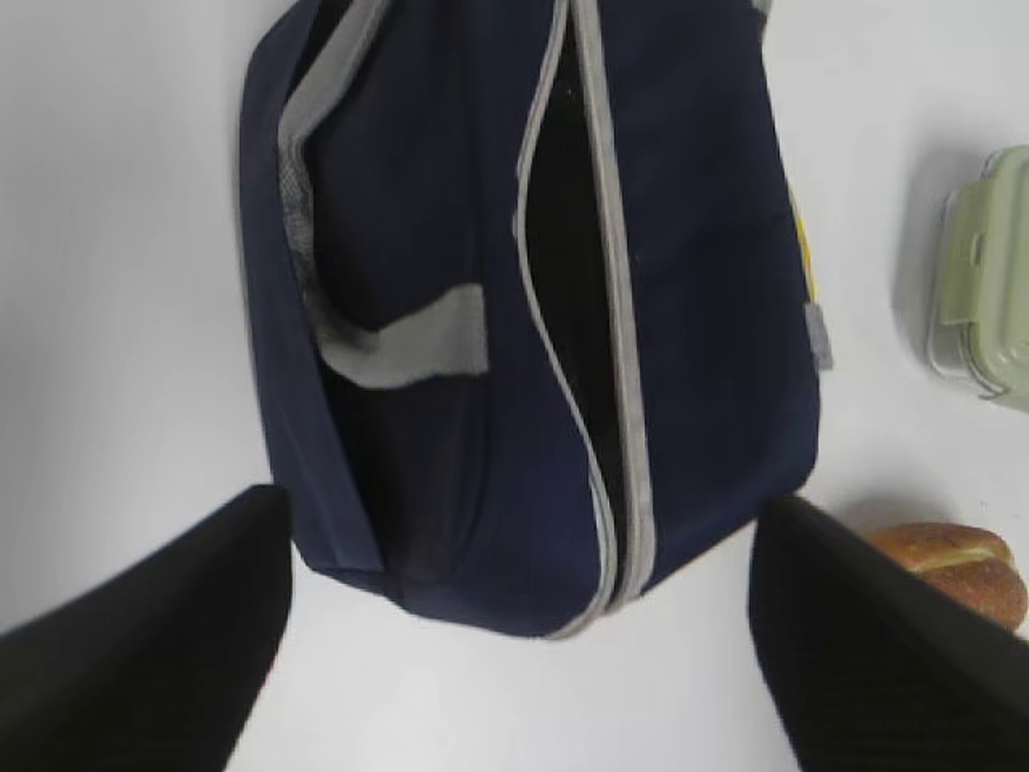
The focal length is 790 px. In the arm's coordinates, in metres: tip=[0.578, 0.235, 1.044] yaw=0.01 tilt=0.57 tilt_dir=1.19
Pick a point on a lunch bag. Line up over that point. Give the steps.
Lunch bag: at (447, 435)
Going straight down, the gripper lands at: (424, 524)
Gap right in the image ≈ 0.003 m
Gap up in the image ≈ 0.026 m
Image right, in the arm's axes = (cos(yaw), sin(yaw)) = (cos(0.01), sin(0.01)) = (1.000, 0.010)
Image up, in the arm's axes = (-sin(yaw), cos(yaw)) = (-0.010, 1.000)
Move = gap right × image right + gap up × image up = 0.003 × (1.000, 0.010) + 0.026 × (-0.010, 1.000) = (0.003, 0.026) m
Goal = tip + move = (0.578, 0.235) + (0.003, 0.026) = (0.581, 0.261) m
Length of the move = √(0.003² + 0.026²) = 0.026 m
Lined up before moving (within 0.02 m)? 0.026 ≥ 0.02, so no
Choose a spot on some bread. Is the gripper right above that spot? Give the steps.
Bread: at (967, 562)
Going straight down, the gripper lands at: (424, 524)
Gap right in the image ≈ 0.298 m
Gap up in the image ≈ -0.027 m
Image right, in the arm's axes = (cos(yaw), sin(yaw)) = (cos(0.01), sin(0.01)) = (1.000, 0.010)
Image up, in the arm's axes = (-sin(yaw), cos(yaw)) = (-0.010, 1.000)
Move = gap right × image right + gap up × image up = 0.298 × (1.000, 0.010) + (-0.027) × (-0.010, 1.000) = (0.298, -0.024) m
Goal = tip + move = (0.578, 0.235) + (0.298, -0.024) = (0.876, 0.211) m
Length of the move = √(0.298² + (-0.024)²) = 0.299 m
Lined up (within 0.02 m)? 0.299 ≥ 0.02, so no
